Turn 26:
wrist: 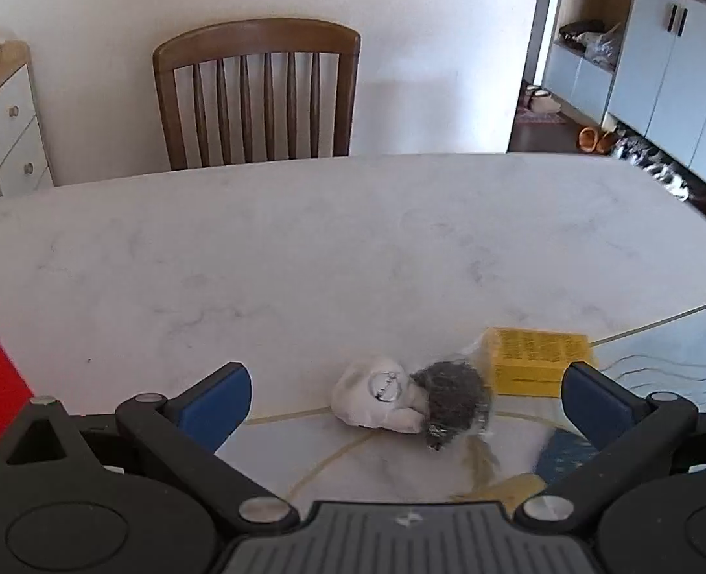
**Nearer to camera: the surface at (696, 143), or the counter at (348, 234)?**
the counter at (348, 234)

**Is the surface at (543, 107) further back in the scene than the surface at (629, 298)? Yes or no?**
yes

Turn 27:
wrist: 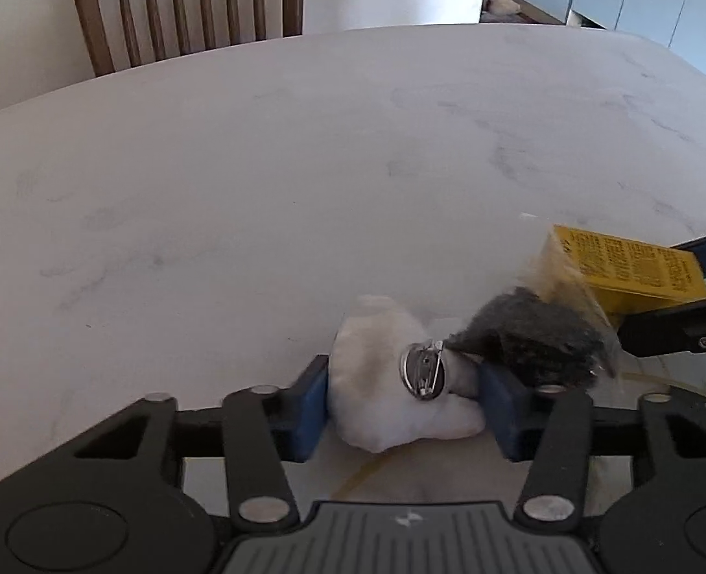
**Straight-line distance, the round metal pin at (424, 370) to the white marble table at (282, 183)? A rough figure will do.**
140 mm

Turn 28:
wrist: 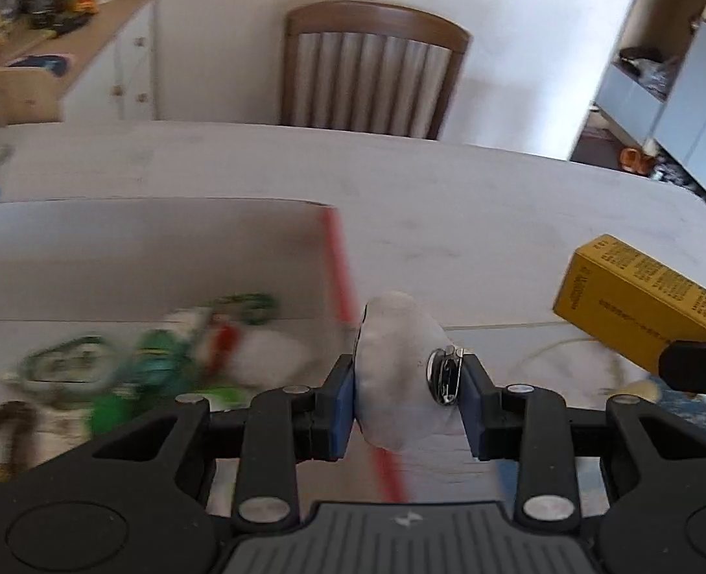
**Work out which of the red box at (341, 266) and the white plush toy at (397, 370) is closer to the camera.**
the white plush toy

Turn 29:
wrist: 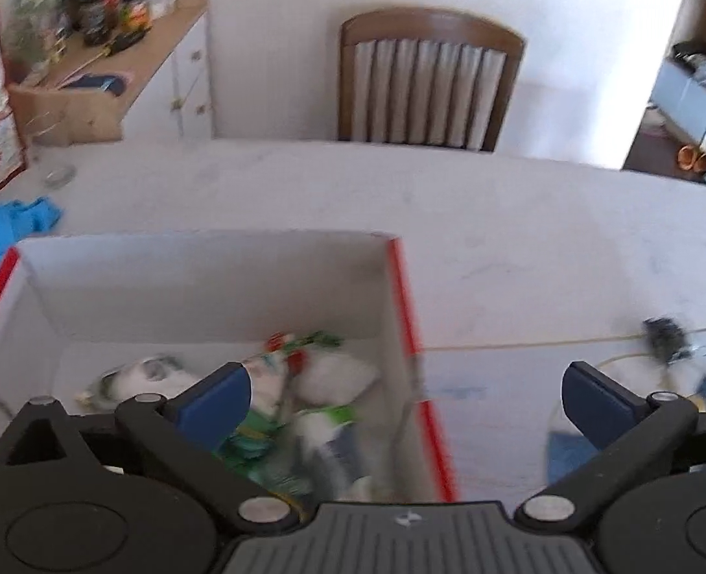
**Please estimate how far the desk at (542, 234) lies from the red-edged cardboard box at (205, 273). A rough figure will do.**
360 mm

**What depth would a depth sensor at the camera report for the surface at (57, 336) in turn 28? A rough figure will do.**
323 mm

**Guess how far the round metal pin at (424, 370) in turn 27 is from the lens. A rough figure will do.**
144 mm

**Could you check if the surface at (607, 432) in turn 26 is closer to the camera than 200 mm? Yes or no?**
yes

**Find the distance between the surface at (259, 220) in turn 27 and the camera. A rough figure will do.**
227 mm

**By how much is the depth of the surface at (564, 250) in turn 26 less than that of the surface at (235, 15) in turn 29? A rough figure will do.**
619 mm

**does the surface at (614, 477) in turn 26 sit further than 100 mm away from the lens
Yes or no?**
no

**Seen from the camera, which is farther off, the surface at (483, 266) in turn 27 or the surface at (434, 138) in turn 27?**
the surface at (434, 138) in turn 27

